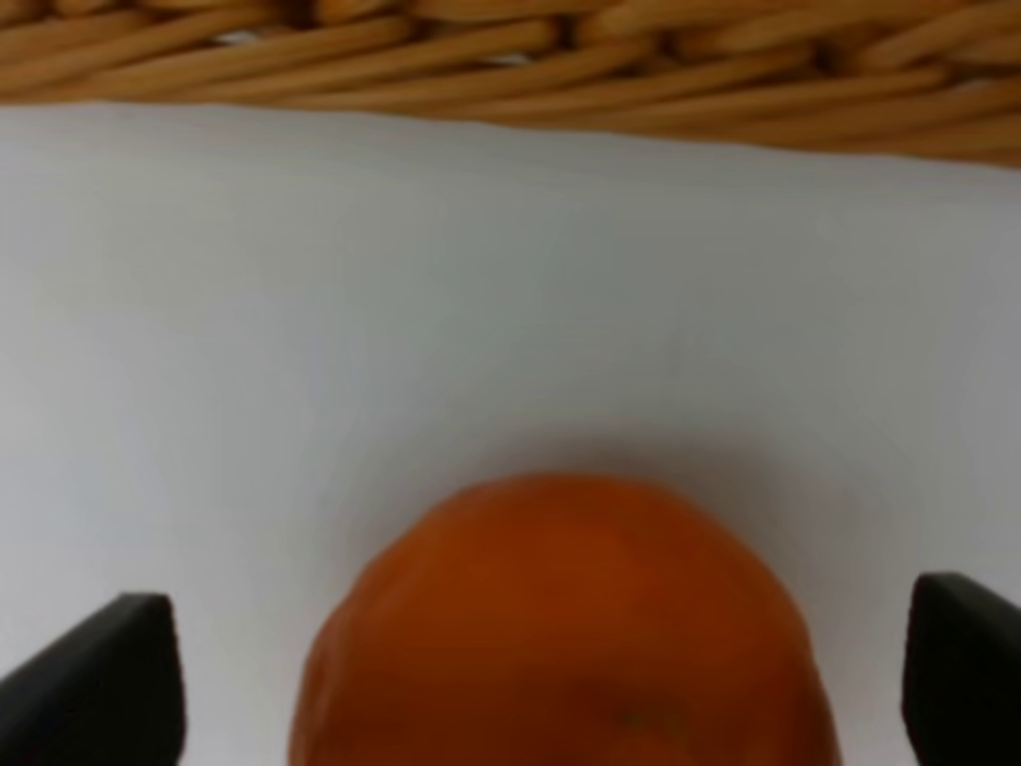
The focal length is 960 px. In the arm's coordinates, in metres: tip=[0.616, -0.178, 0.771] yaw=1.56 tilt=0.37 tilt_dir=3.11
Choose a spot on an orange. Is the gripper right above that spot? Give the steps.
Orange: at (559, 639)
Spot straight below the gripper: (545, 636)
Error right in the picture: about 0.002 m
Error up in the picture: about 0.001 m
Picture right, in the arm's axes = (cos(yaw), sin(yaw)) = (cos(1.56), sin(1.56)) = (0.011, 1.000)
Picture up, in the arm's axes = (-sin(yaw), cos(yaw)) = (-1.000, 0.011)
Move = error right * picture right + error up * picture up = 0.002 * (0.011, 1.000) + 0.001 * (-1.000, 0.011) = (-0.001, 0.002) m
New position = tip + move = (0.616, -0.178) + (-0.001, 0.002) = (0.615, -0.176) m
Distance to move = sqrt((-0.001)^2 + 0.002^2) = 0.002 m
Lined up (within 0.02 m)? 0.002 < 0.02, so yes
